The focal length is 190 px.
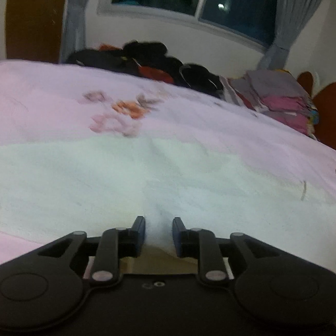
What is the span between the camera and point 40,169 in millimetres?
176

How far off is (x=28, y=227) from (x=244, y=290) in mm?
170

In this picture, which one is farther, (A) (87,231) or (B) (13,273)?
(A) (87,231)

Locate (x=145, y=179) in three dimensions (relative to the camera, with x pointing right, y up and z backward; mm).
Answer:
(-24, -12, -203)

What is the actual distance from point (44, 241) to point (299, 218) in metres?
0.307

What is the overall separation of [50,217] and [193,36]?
72.43 inches

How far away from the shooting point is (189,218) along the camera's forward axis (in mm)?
183

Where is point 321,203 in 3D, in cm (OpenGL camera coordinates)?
(27.7, -6.0, -26.1)

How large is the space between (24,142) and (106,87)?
0.620ft

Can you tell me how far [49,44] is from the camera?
1.367m

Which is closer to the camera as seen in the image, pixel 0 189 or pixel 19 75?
pixel 0 189

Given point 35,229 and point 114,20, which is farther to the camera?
point 114,20

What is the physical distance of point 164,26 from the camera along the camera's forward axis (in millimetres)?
1397

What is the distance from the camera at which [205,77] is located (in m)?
1.066

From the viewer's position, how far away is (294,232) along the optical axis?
0.203 meters

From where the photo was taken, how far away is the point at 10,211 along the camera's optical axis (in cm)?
13.3

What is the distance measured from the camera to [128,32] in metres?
1.420

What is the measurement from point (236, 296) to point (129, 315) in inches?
1.30

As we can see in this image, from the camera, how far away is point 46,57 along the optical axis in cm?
145.8

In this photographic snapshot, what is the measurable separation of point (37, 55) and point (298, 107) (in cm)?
245.0

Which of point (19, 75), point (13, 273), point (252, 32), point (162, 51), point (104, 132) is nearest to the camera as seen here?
point (13, 273)

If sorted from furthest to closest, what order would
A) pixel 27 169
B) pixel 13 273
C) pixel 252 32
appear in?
pixel 252 32 → pixel 27 169 → pixel 13 273

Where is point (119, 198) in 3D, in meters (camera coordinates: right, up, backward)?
(-0.046, -0.029, -0.179)
